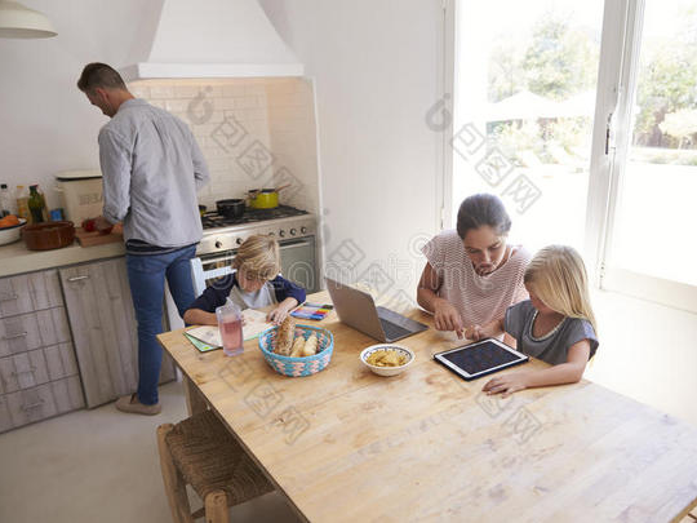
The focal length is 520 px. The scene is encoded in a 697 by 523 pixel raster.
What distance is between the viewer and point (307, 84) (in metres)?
3.42

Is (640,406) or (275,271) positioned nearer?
(640,406)

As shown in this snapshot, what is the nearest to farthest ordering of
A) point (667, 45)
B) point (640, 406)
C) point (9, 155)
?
point (640, 406) → point (667, 45) → point (9, 155)

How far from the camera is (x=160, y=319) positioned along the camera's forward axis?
283cm

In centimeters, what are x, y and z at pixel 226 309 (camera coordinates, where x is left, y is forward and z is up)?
(39, 171, -15)

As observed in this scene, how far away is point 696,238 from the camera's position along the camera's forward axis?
1.81 meters

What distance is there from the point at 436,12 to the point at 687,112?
124cm

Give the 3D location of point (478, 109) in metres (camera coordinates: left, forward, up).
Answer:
(-0.62, 2.51, 0.73)

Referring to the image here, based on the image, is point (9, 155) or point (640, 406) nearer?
point (640, 406)

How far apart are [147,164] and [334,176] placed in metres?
1.22

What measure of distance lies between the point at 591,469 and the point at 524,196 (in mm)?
1488

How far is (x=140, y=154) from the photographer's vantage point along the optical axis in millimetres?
2534

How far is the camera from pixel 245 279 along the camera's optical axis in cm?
210

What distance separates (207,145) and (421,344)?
2.54 metres

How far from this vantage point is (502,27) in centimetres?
234

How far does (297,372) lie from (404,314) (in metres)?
0.63

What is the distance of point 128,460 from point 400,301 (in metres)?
1.54

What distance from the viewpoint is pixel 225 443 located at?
1.74 metres

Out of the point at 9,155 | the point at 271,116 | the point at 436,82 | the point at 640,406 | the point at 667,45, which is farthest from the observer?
the point at 271,116

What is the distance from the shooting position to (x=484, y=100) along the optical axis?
2474 mm

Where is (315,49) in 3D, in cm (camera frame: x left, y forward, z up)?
(20, 328, 132)

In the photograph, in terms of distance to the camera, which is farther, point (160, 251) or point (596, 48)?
point (160, 251)

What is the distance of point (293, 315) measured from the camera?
2.03 m
